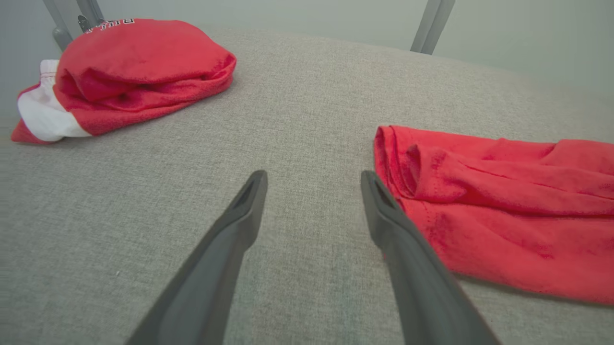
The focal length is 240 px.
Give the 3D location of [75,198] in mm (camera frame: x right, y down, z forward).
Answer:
(-153, 22, 148)

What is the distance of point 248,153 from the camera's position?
0.595 ft

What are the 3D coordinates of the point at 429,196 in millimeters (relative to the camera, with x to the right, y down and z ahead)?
(74, 19, 141)

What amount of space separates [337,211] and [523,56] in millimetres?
840

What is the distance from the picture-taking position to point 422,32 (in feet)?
2.08

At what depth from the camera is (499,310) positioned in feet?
0.42

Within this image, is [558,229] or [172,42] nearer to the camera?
[558,229]

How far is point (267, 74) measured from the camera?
261 millimetres

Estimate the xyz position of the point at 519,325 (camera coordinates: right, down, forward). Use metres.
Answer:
(0.120, 0.091, 0.124)

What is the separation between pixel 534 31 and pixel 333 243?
0.85 meters

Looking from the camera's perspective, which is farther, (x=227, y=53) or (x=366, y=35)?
(x=366, y=35)

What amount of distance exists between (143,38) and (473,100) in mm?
352

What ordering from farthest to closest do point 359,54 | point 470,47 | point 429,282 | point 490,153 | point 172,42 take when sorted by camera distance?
point 470,47 > point 359,54 > point 172,42 > point 490,153 > point 429,282

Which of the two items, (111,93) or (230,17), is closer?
(111,93)

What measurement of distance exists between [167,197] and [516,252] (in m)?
0.22

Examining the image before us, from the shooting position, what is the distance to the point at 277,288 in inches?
5.04

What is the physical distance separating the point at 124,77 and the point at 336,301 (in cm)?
22.2

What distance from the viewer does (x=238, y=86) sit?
0.790 ft

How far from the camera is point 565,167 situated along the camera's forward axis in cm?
15.9

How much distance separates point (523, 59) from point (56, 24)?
1.33 m

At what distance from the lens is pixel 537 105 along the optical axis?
274 mm

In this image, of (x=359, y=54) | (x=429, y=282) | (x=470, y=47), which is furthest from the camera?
(x=470, y=47)

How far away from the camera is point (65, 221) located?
138 millimetres
